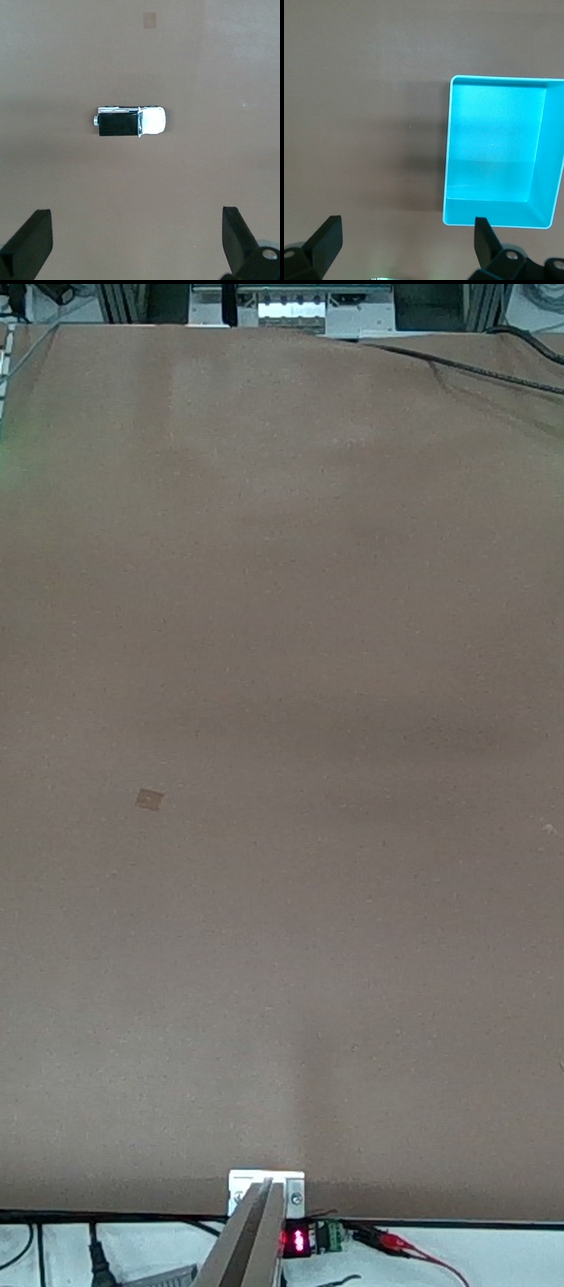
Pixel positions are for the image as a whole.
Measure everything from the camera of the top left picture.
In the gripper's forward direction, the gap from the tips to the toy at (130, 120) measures 365 millimetres.
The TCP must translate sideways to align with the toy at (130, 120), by 39 millimetres left.
